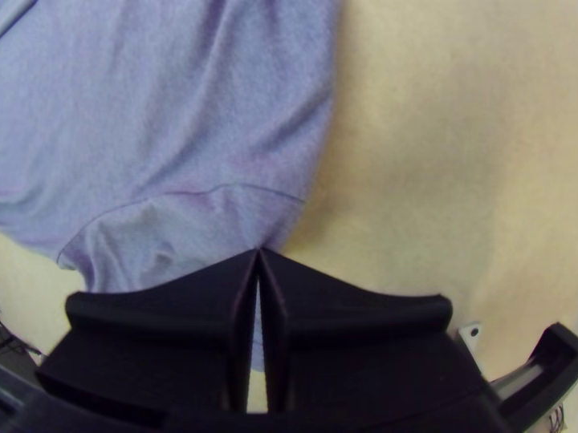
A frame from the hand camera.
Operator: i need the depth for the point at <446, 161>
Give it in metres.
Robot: 0.148 metres
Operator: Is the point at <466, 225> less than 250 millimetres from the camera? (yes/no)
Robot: yes
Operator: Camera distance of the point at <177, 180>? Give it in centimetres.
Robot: 16.0 centimetres
